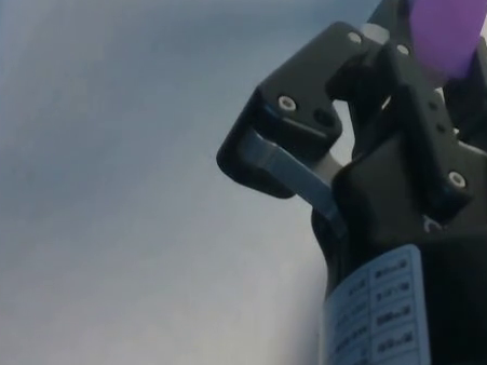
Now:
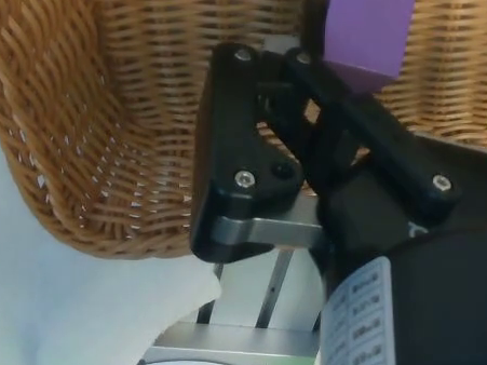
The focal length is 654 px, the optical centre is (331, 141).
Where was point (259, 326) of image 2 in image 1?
out of view
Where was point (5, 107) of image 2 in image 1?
out of view
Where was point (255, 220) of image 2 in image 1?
moved
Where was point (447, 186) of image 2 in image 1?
moved
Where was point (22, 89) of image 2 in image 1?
out of view
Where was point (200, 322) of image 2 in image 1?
out of view
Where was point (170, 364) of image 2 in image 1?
out of view
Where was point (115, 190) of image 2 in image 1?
out of view
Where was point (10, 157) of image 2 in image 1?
out of view
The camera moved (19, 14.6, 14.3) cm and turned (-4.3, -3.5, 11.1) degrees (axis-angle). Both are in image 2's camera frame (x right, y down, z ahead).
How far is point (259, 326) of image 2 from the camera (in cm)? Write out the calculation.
In image 1: out of view, so can't triangulate
Depth by eye ≈ 45.7 cm
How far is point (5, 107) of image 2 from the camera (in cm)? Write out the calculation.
In image 1: out of view, so can't triangulate
Depth by eye ≈ 24.2 cm
